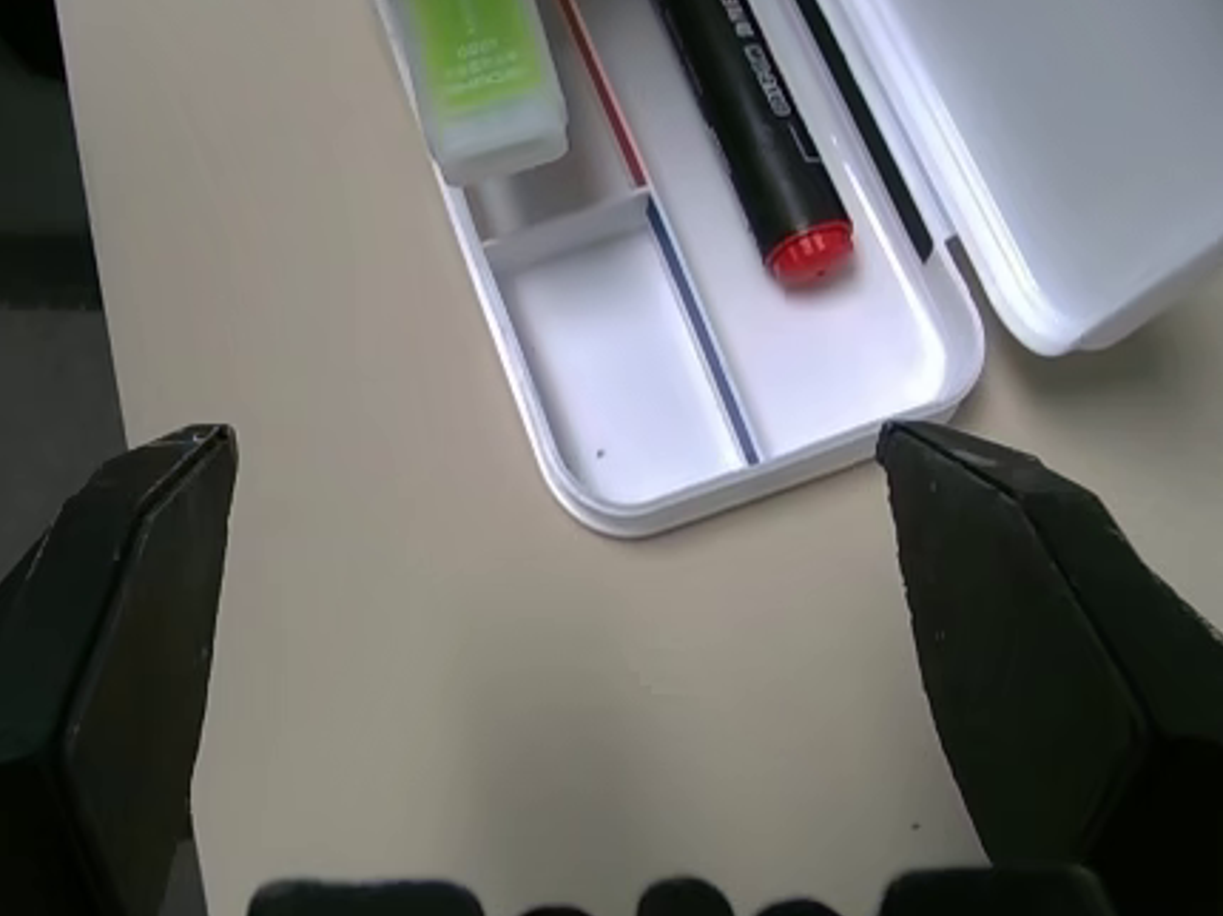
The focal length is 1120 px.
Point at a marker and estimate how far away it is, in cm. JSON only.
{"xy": [803, 229], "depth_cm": 21.8}
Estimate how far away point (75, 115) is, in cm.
26.1
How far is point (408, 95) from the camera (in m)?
0.255
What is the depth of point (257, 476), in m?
0.231
